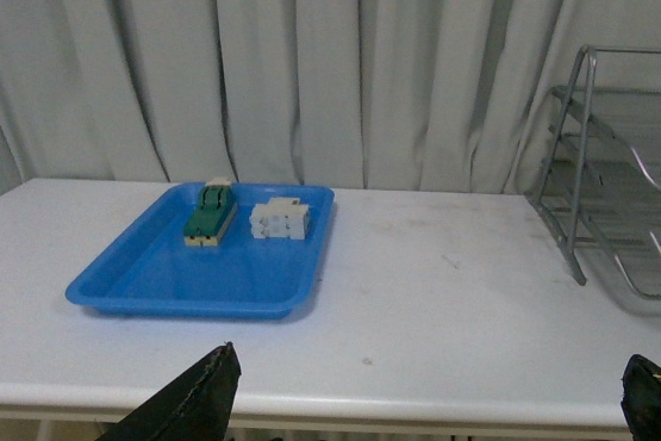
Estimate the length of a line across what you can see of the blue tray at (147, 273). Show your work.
Physical size ≈ 26.3 cm
Opposite edges: (109, 247), (321, 253)
Apparent size = √((321 − 109)² + (253 − 247)²) = 212 px
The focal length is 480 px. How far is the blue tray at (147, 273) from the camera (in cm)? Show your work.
Distance from the camera = focal length × physical size / apparent size = 480 × 26.3 / 212 = 59.5 cm
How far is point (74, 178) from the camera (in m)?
0.84
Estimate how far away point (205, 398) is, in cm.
8.4
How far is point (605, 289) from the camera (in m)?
0.59
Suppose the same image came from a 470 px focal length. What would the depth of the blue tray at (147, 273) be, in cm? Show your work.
Distance from the camera = focal length × physical size / apparent size = 470 × 26.3 / 212 = 58.3 cm
